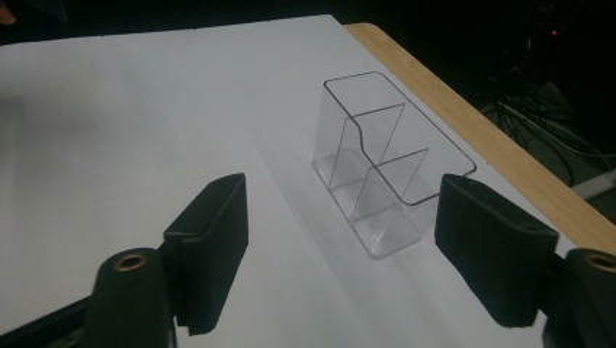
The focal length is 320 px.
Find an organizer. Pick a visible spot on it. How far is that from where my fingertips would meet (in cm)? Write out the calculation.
Where the fingertips would meet: pixel (332, 192), depth ≈ 11.2 cm
Organizer: pixel (381, 177), depth ≈ 22.7 cm
Ahead = object depth − fingertip depth = 22.7 − 11.2 = 11.5 cm
Right of the fingertips ≈ 4.4 cm
Down from the fingertips ≈ -0.4 cm
Total distance = √(ahead² + right² + down²) = √(11.5² + 4.4² + (-0.4)²) = 12.3 cm
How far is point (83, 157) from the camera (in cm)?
31.0
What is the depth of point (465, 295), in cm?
26.9
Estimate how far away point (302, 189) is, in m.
0.320
